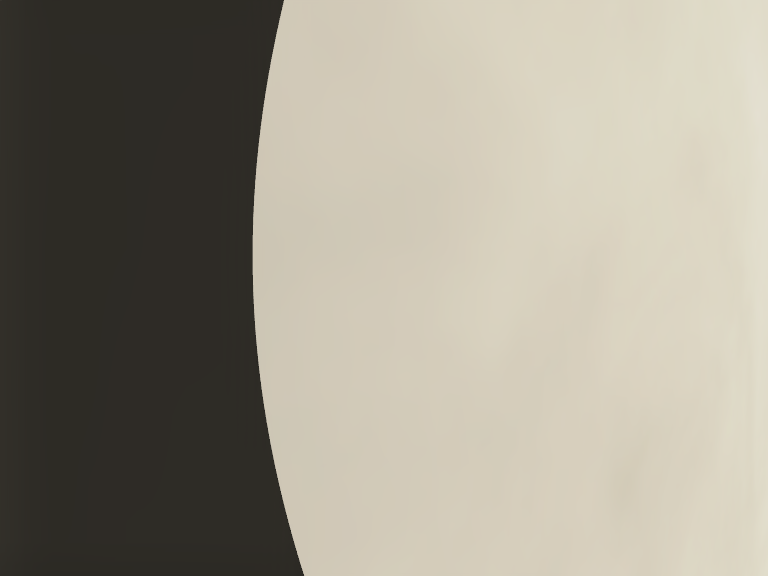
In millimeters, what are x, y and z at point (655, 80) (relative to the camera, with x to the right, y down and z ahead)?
(184, -141, 383)

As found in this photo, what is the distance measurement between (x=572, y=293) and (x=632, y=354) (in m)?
0.101

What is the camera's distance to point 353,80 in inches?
8.23

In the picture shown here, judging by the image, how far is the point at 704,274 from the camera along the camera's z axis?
48.3cm

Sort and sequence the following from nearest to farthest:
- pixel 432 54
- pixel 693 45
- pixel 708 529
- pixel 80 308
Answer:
pixel 80 308 → pixel 432 54 → pixel 693 45 → pixel 708 529

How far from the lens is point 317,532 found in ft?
0.712

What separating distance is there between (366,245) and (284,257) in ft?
0.124

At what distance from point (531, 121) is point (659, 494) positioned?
0.338 meters

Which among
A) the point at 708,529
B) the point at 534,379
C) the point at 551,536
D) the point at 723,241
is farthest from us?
the point at 708,529

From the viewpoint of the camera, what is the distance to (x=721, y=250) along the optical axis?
1.663 ft

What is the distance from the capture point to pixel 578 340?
1.126 feet

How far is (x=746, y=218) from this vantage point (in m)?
0.548

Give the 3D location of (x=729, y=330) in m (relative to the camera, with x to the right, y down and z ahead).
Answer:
(0.332, 0.041, 0.544)

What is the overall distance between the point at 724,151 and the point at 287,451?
18.49 inches

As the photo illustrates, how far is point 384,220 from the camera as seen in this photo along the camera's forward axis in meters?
0.226

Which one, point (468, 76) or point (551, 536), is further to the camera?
point (551, 536)

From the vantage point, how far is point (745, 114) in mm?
518

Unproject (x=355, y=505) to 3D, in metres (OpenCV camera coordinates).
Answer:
(-0.012, 0.088, 0.229)

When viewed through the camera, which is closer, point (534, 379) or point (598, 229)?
point (534, 379)

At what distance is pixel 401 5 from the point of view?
8.73 inches

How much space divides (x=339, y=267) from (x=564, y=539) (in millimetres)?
253

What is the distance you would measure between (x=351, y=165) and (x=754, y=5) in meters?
0.499
